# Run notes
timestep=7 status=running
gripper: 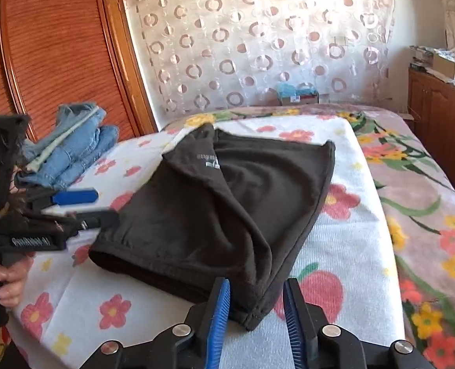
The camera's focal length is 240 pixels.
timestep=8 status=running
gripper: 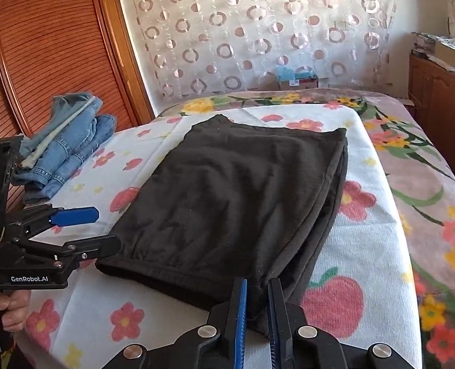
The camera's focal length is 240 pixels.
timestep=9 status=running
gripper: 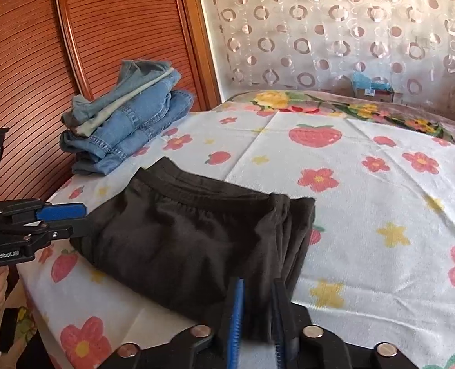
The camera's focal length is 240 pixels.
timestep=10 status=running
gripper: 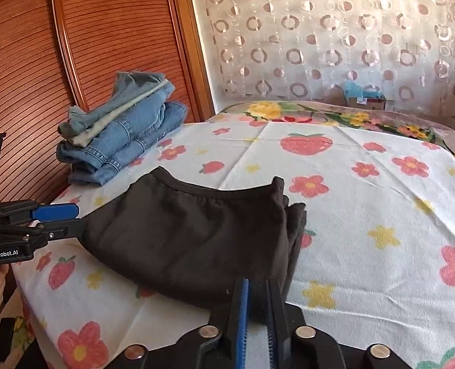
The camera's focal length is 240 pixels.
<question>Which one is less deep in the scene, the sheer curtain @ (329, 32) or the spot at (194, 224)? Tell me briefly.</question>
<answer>Pretty sure it's the spot at (194, 224).</answer>
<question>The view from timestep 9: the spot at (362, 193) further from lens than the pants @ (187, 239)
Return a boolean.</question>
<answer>True</answer>
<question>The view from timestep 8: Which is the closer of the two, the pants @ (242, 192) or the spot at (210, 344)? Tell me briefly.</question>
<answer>The spot at (210, 344) is nearer.</answer>
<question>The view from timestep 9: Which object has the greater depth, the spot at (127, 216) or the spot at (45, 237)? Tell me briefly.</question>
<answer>I'd go with the spot at (127, 216).</answer>
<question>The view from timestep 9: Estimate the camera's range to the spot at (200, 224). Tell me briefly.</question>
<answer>I'd say 206 mm.</answer>
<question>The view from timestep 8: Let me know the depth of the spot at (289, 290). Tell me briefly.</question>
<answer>Estimated at 146 mm.</answer>
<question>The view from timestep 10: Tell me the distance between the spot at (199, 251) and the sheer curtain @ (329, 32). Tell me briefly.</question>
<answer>2051 mm</answer>
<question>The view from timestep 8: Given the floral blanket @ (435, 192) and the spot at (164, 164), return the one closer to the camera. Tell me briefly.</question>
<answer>The spot at (164, 164), it seems.</answer>
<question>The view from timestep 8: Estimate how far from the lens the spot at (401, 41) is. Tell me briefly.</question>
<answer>I'd say 1355 mm.</answer>
